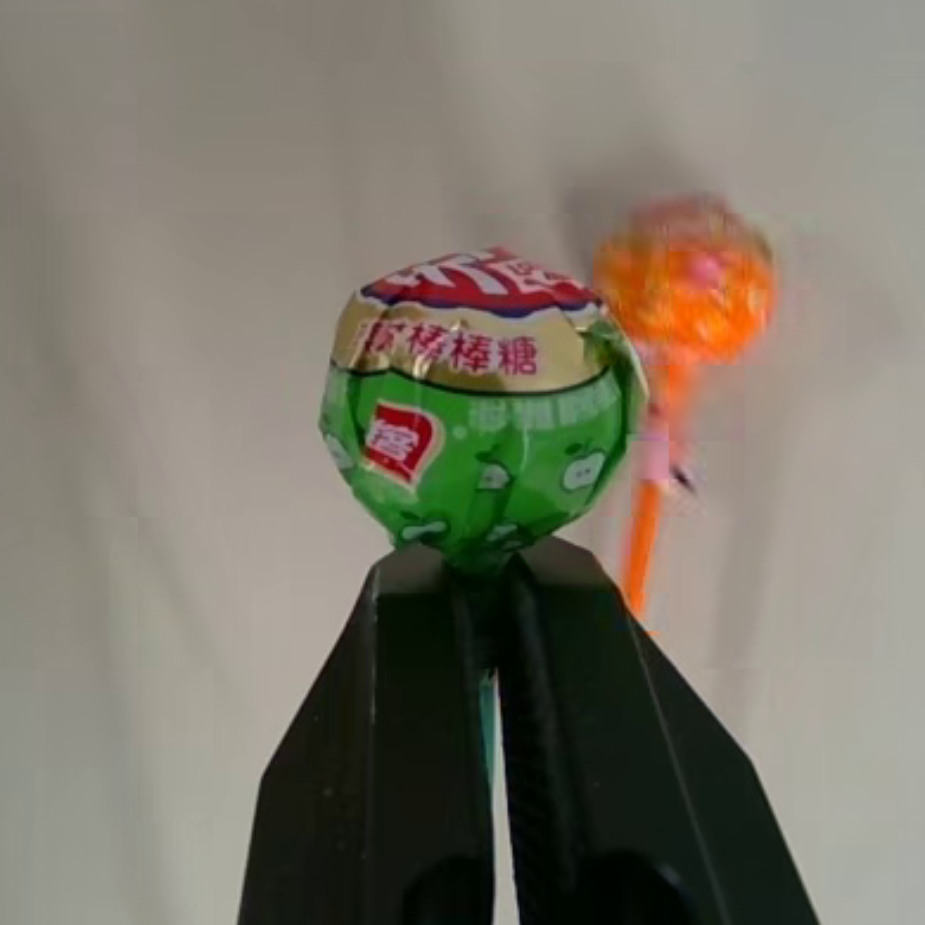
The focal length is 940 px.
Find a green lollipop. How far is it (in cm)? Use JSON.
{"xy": [482, 413], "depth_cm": 7.8}
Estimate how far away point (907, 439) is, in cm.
15.0
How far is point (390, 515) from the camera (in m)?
0.084
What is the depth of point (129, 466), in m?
0.176
